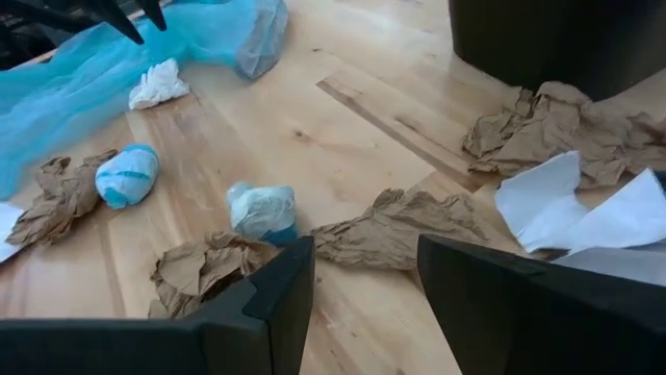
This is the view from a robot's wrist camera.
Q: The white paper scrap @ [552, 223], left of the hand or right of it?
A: right
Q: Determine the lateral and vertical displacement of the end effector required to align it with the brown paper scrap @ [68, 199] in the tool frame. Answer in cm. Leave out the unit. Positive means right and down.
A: (-23.0, 4.8)
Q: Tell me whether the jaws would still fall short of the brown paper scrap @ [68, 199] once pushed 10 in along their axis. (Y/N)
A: N.
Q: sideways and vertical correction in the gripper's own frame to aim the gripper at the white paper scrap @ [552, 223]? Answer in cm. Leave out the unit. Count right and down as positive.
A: (11.0, 2.7)
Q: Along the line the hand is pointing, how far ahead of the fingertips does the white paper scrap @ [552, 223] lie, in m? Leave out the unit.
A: 0.072
